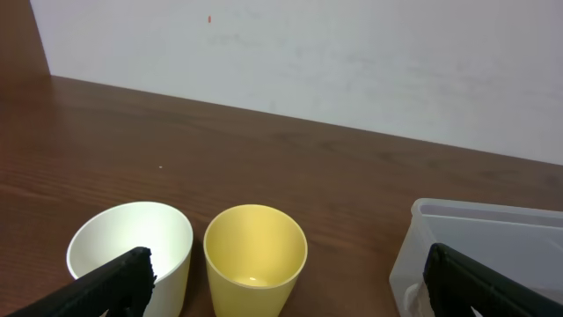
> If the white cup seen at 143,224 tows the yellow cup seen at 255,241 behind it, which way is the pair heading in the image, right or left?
Left.
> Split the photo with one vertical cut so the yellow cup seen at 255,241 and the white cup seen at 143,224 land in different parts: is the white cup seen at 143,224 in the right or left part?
Left.
